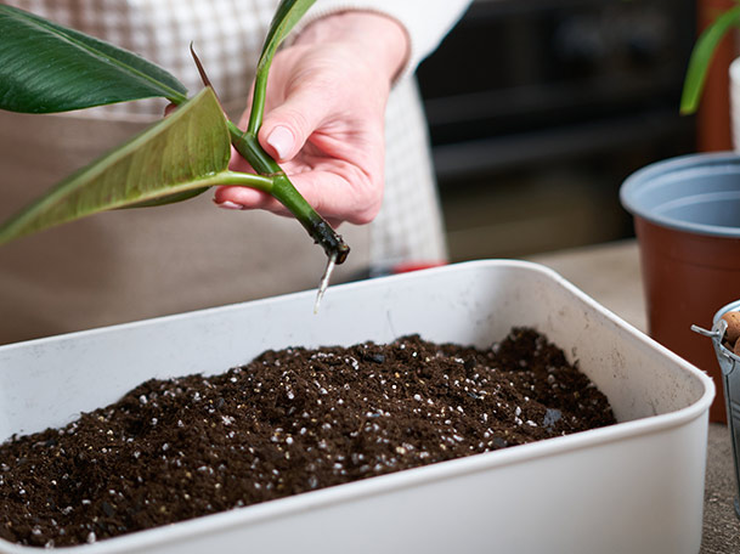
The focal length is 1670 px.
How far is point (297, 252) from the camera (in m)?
1.02
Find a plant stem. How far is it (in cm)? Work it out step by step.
Location: (289, 194)
Opposite edges: (229, 122), (345, 259)
Size in pixels = √((345 − 229)² + (259 − 122)²) = 180 px
Physical size ≈ 7.6 cm
Distance = focal length × physical size / size in pixels = 1670 × 7.6 / 180 = 70.5 cm
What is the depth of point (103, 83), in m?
0.69
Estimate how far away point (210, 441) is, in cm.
68.6
